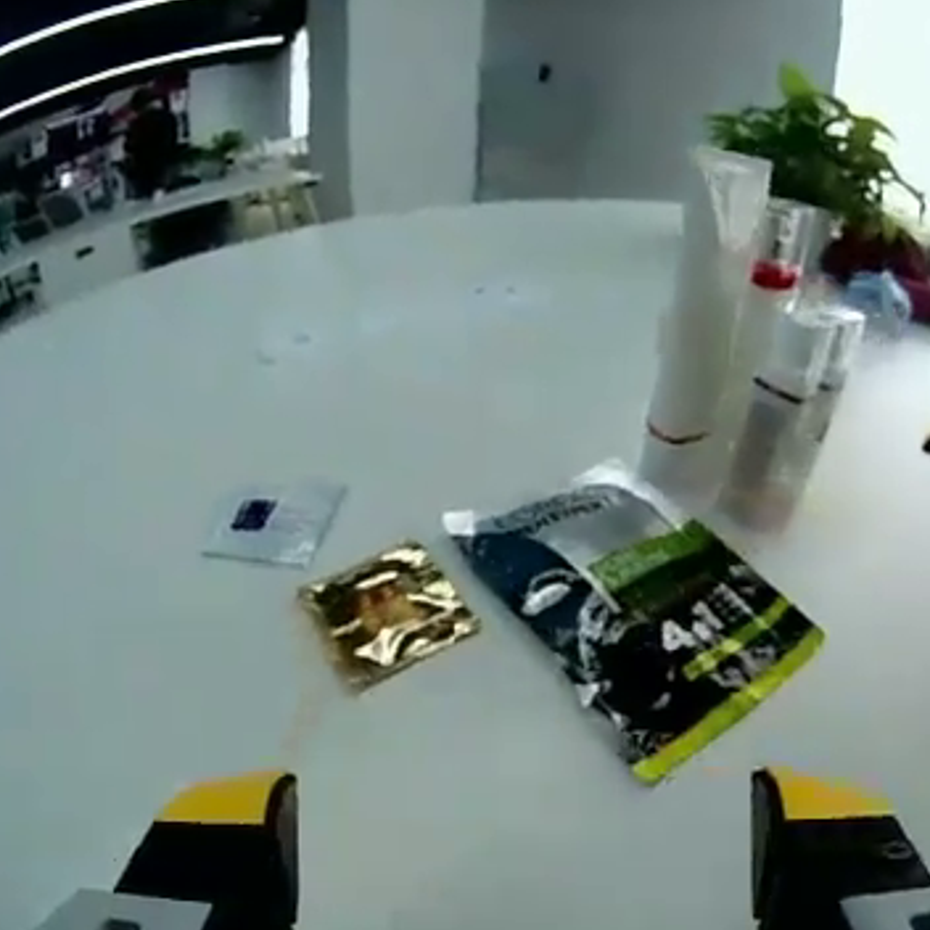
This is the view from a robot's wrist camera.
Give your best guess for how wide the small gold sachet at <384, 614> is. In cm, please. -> Somewhere near 6.2 cm.
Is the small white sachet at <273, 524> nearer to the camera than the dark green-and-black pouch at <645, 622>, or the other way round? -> The nearer one is the dark green-and-black pouch.
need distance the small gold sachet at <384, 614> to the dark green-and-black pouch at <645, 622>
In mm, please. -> Around 113 mm.
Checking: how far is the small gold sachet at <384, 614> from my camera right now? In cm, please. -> Depth: 23.8 cm.
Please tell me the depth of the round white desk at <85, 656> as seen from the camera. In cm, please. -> 20.6 cm.
